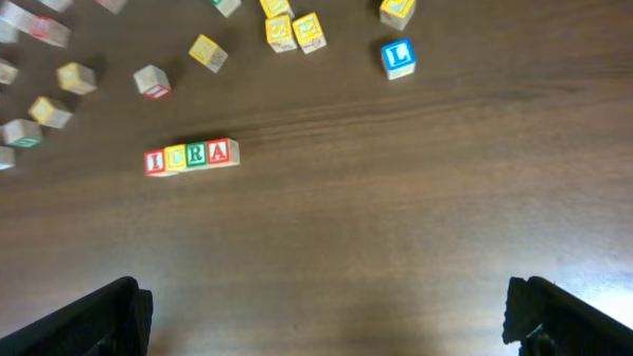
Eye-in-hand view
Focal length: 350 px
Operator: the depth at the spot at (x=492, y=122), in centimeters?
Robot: 39.0 cm, roughly.
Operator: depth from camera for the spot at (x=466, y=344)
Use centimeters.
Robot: Maybe 38.1 cm.
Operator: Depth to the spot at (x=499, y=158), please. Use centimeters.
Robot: 38.6 cm, roughly.
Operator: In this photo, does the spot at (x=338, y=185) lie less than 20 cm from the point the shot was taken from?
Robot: no
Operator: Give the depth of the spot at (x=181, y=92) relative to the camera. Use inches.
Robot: Its depth is about 18.7 in.
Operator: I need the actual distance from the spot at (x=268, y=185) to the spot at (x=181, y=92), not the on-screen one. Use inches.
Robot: Looks like 7.3 in.
